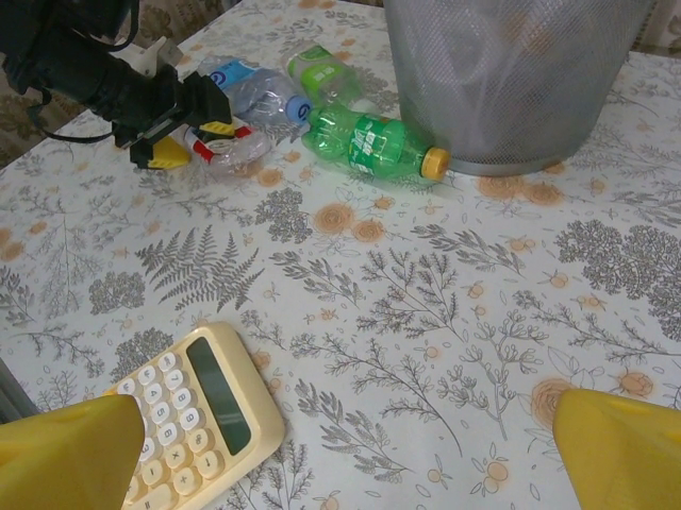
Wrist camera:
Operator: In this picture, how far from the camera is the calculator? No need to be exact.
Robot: About 31 cm
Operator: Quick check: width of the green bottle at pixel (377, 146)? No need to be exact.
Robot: About 6 cm
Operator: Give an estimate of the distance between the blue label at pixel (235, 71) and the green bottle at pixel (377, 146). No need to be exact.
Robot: About 26 cm
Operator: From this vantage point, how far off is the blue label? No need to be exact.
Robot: About 55 cm
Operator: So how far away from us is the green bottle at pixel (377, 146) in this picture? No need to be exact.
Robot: About 41 cm
